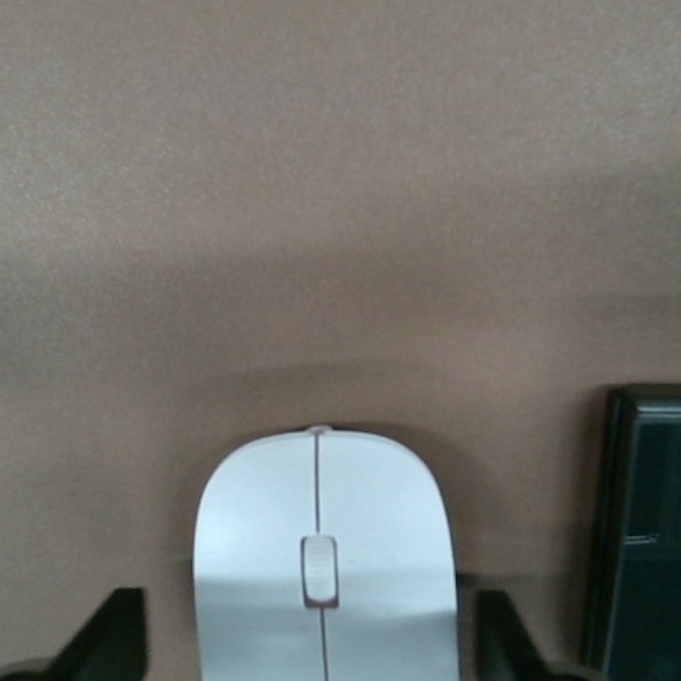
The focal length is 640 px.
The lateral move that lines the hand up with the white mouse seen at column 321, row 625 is 4 millimetres right.
